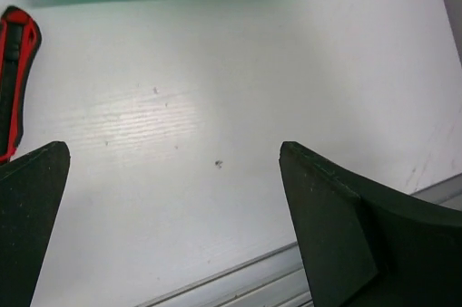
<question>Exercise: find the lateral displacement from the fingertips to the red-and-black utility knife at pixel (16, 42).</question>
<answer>Roughly 14.8 centimetres to the left.</answer>
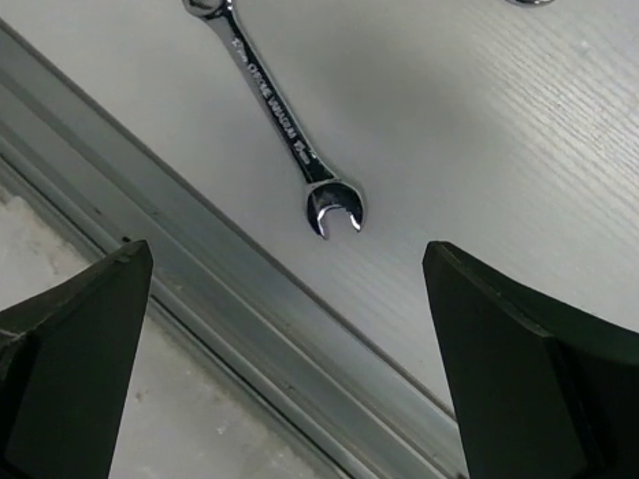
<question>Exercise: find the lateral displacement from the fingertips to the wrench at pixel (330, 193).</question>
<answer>Roughly 2.2 centimetres to the right.</answer>
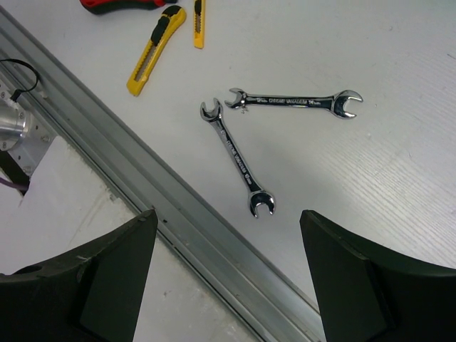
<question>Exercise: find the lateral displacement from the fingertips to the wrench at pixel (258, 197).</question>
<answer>Roughly 3.4 centimetres to the right.</answer>
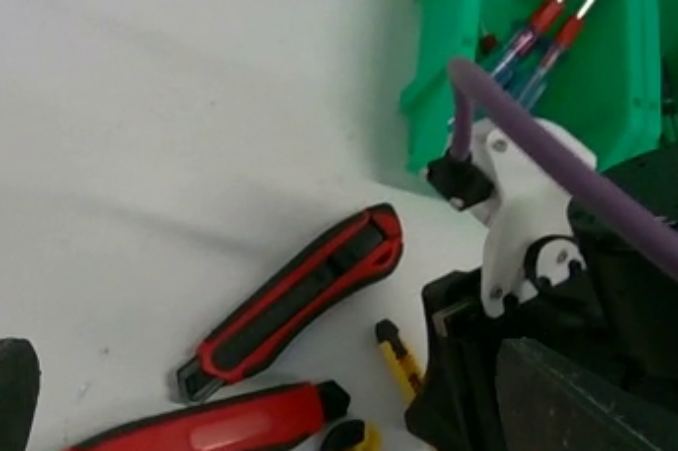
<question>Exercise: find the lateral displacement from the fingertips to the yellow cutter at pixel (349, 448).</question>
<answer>Roughly 3.4 centimetres to the right.</answer>
